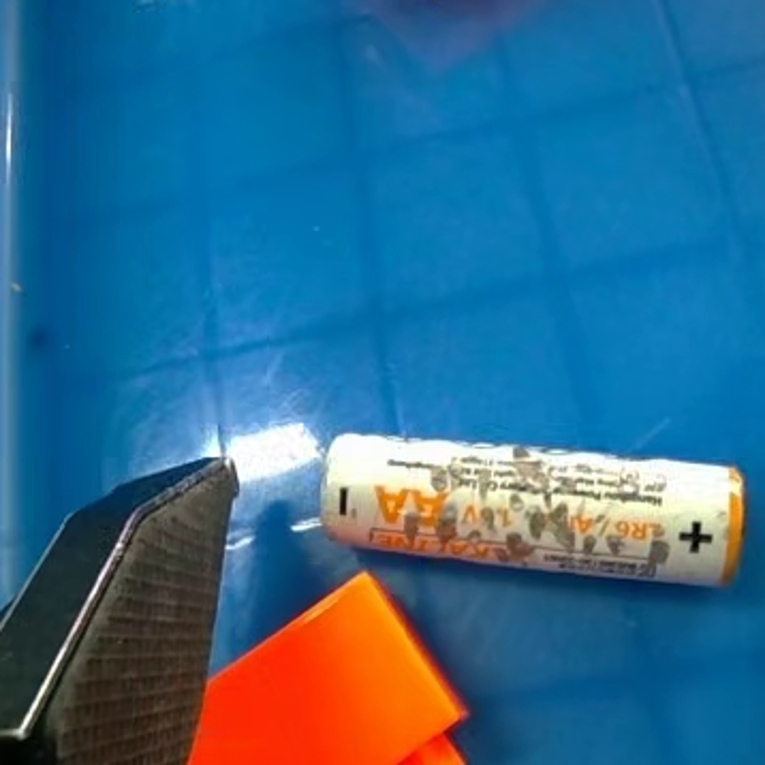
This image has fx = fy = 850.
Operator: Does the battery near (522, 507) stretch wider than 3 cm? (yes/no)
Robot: No.
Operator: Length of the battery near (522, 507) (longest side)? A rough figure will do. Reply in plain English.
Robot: The object referred to as the battery near (522, 507) is roughly 5 cm long.
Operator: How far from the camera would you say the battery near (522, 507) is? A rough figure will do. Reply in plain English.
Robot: The camera is separated from the battery near (522, 507) by 10 cm.
